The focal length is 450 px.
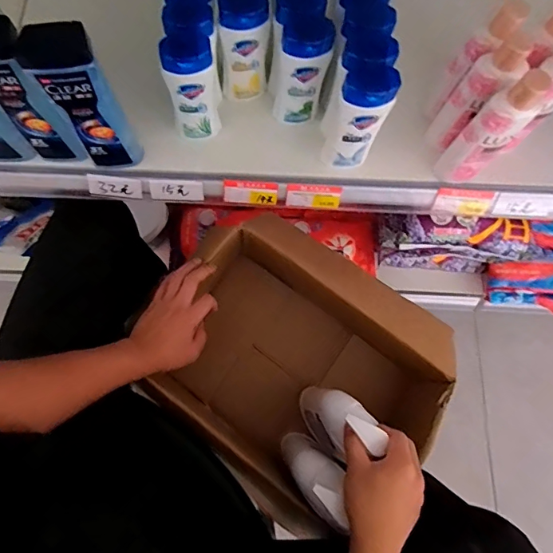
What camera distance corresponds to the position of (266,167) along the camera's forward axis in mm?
609

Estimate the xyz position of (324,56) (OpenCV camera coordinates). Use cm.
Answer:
(5.1, -23.4, 46.4)

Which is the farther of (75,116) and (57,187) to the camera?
(57,187)

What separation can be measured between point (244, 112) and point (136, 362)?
35.3 centimetres

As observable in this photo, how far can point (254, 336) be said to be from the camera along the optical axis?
0.790 metres

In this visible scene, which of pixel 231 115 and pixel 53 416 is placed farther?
pixel 231 115

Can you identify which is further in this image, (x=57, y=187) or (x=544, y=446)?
(x=544, y=446)

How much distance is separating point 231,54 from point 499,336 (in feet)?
3.808

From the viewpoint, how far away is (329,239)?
97.5 centimetres

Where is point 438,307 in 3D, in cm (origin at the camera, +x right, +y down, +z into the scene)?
(36.4, 6.7, 107.1)

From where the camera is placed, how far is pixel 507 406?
4.139 feet

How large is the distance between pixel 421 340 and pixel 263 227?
296 mm

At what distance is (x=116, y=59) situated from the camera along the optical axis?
71.3cm

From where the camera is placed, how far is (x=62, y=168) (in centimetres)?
54.8

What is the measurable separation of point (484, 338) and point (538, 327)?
13.9 centimetres

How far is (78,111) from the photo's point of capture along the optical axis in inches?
16.95

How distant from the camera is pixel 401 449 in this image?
1.742 feet

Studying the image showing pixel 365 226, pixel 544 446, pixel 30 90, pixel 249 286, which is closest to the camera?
pixel 30 90

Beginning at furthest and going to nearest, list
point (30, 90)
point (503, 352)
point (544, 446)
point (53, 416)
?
1. point (503, 352)
2. point (544, 446)
3. point (53, 416)
4. point (30, 90)

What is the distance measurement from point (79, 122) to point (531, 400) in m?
1.251

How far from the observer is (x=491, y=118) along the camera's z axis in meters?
0.454

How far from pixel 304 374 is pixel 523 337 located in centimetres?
81.9

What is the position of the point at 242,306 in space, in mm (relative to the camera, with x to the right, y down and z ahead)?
(-60, 51, 790)
